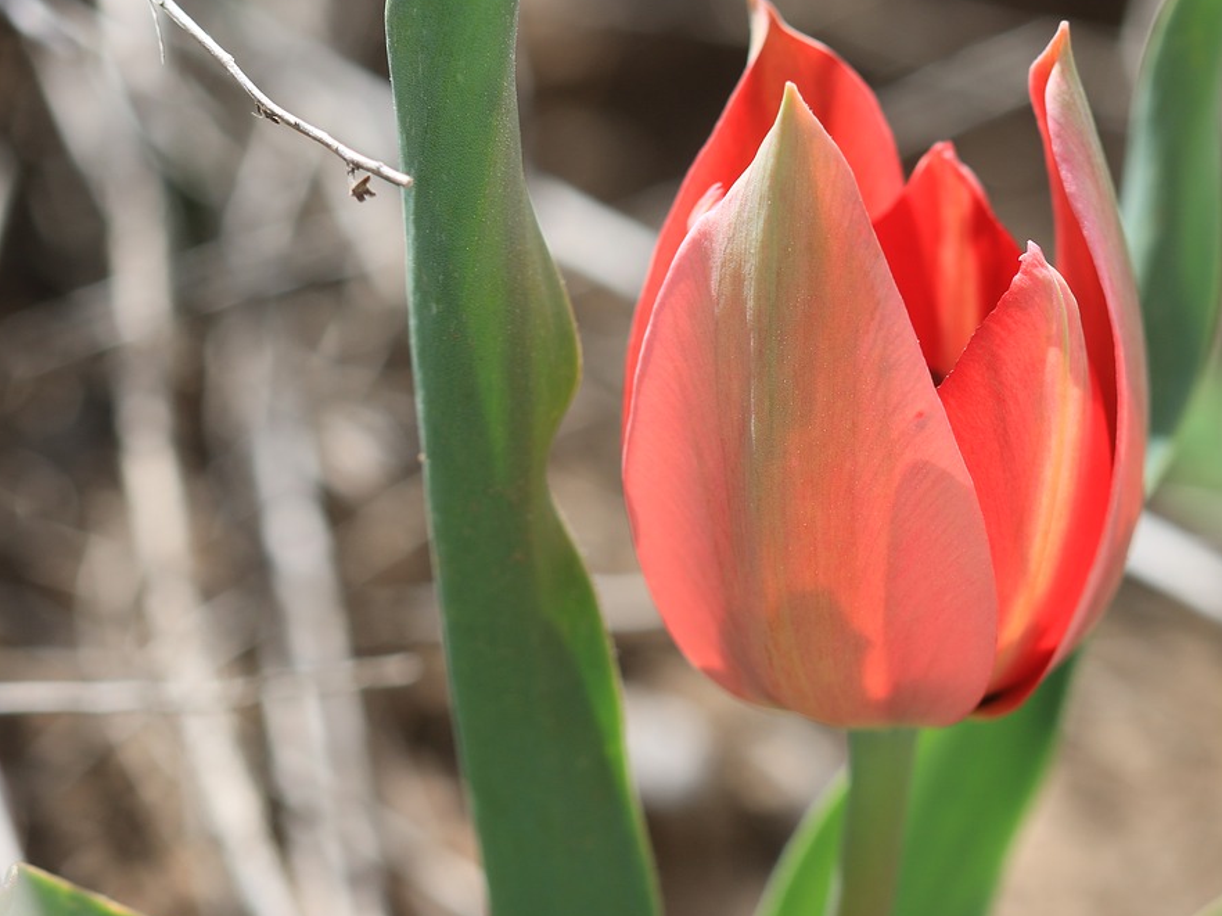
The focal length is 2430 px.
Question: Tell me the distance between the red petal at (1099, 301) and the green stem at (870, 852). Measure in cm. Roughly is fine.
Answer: 5 centimeters

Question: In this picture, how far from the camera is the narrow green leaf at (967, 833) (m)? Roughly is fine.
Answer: 0.22 meters

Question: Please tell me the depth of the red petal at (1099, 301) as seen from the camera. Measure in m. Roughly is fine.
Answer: 0.18 meters

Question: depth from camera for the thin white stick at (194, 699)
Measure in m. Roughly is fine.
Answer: 0.26 meters

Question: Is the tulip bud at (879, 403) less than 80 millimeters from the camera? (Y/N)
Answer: N

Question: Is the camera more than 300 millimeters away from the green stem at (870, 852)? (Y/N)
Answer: N

